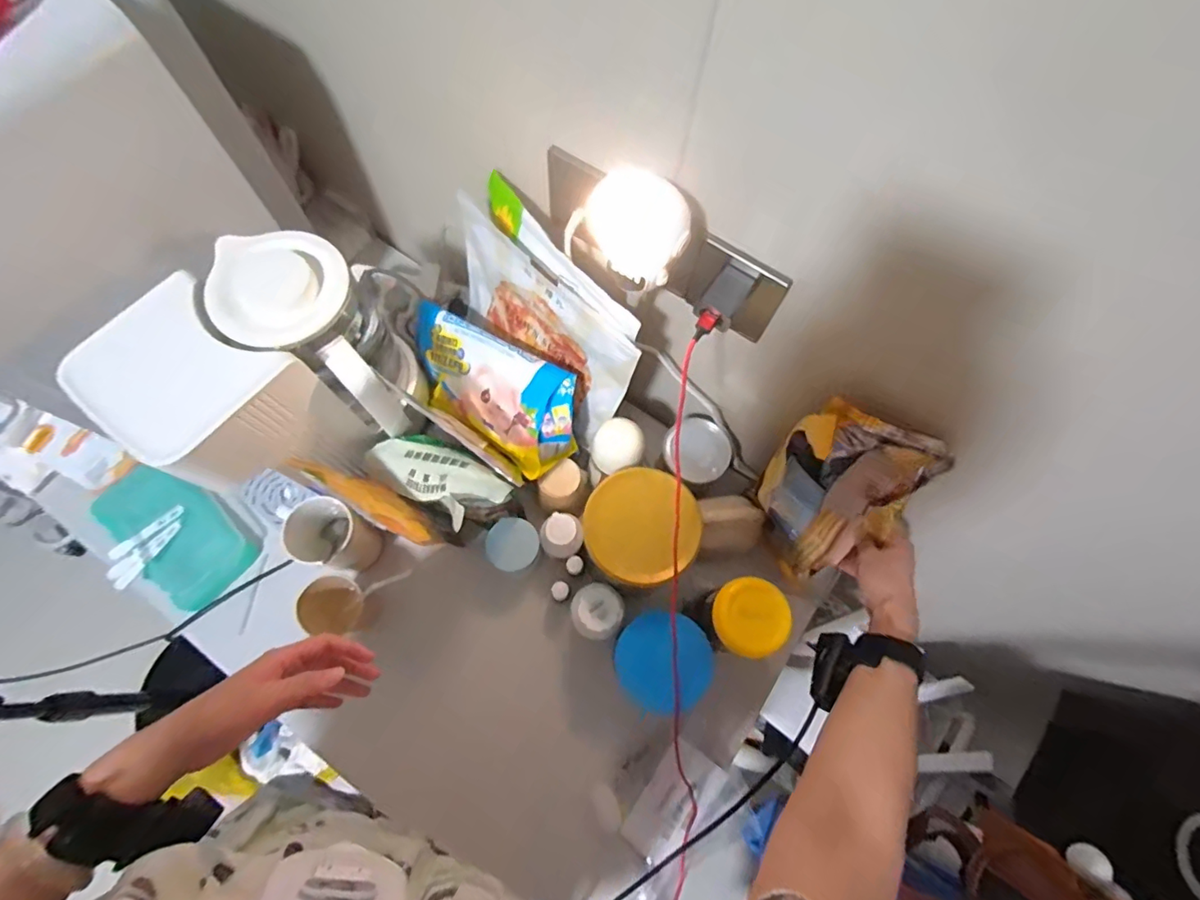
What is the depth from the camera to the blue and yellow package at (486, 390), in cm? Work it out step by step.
Edges: (418, 303), (575, 451)
Real span across the line of sight ≈ 26.6 cm
Apparent span = √((575 - 418)² + (451 - 303)²) = 216 px
Focal length ≈ 530 px
Distance = focal length · real span / apparent span = 530 · 26.6 / 216 = 65.3 cm
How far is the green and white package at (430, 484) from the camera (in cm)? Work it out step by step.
Edges: (384, 440), (498, 518)
Real span across the line of sight ≈ 15.6 cm
Apparent span = √((498 - 384)² + (518 - 440)²) = 138 px
Distance = focal length · real span / apparent span = 530 · 15.6 / 138 = 59.9 cm
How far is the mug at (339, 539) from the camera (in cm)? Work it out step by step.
Edges: (281, 536), (383, 536)
Real span across the line of sight ≈ 12.6 cm
Apparent span = 383 - 281 = 102 px
Distance = focal length · real span / apparent span = 530 · 12.6 / 102 = 65.5 cm
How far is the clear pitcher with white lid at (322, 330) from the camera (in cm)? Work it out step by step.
Edges: (212, 260), (427, 382)
Real span across the line of sight ≈ 28.9 cm
Apparent span = √((427 - 212)² + (382 - 260)²) = 247 px
Distance = focal length · real span / apparent span = 530 · 28.9 / 247 = 62.0 cm
